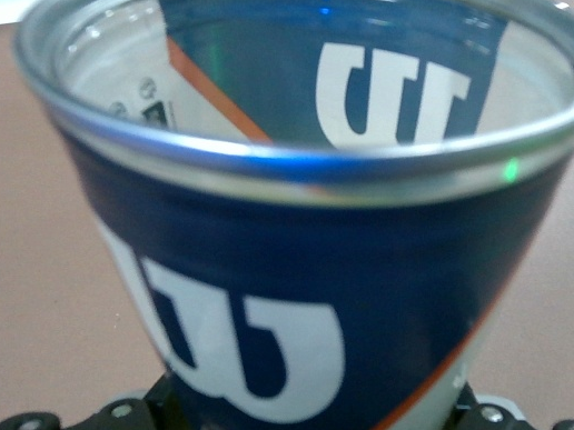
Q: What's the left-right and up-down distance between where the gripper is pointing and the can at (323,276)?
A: Right by 0.7cm / up by 6.1cm
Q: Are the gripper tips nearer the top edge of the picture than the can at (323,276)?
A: No
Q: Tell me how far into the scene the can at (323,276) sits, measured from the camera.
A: 6.7cm
